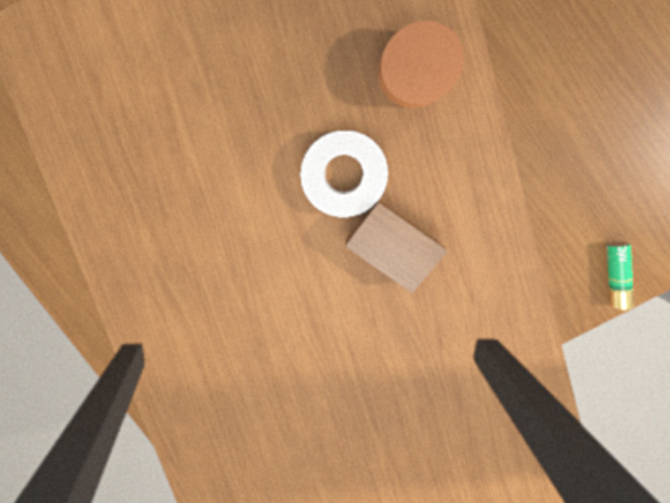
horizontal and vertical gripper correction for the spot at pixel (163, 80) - 10 cm left; 5 cm up
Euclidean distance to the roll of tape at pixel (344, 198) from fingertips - 23 cm
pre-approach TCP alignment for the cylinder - 10 cm right; 7 cm up
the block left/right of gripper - right
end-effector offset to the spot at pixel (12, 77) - 25 cm left; 5 cm up; 32 cm forward
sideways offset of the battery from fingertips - 25 cm right
